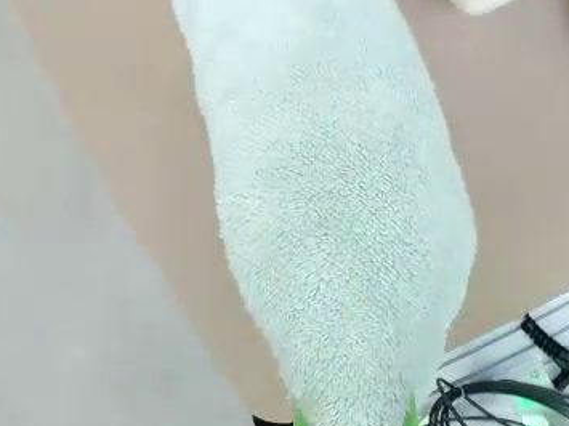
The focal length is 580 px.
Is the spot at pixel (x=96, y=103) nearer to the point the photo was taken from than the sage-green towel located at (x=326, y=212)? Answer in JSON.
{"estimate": false}

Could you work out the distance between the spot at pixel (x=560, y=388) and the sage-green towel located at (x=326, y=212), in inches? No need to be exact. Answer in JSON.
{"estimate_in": 25}

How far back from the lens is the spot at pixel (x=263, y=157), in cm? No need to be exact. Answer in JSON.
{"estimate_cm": 15}

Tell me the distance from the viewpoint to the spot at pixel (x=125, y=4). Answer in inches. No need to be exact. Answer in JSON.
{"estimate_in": 21}

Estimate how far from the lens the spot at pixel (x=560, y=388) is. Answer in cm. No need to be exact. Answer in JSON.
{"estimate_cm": 64}

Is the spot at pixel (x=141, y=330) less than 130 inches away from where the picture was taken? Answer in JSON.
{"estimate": true}

